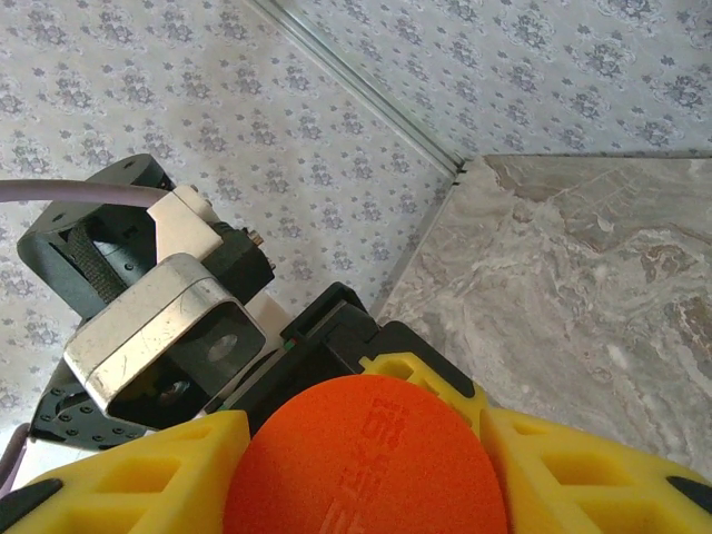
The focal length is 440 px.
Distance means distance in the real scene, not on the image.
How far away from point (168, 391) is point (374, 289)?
2.676ft

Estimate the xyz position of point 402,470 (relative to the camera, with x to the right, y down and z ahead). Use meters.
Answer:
(0.008, 0.035, 0.075)

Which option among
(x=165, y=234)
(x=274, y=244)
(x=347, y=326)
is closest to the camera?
(x=165, y=234)

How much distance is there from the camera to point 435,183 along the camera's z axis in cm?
93.8

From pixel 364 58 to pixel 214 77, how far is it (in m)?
0.255

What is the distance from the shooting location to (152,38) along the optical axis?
664mm

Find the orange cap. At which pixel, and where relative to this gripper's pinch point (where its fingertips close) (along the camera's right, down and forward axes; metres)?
(367,456), offset (0.001, -0.002, -0.017)

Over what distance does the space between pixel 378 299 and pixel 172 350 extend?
0.818 metres

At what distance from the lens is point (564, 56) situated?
494 mm

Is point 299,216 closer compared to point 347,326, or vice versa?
point 347,326

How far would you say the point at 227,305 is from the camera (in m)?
0.115

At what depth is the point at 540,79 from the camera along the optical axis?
552 mm

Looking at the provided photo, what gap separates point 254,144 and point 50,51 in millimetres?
309

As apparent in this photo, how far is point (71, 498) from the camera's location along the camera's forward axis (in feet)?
0.198

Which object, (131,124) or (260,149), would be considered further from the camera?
(260,149)

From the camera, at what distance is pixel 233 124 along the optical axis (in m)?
0.739

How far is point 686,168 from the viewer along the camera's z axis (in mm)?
511

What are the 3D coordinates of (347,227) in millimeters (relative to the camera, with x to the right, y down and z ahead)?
(-20, -80, 871)
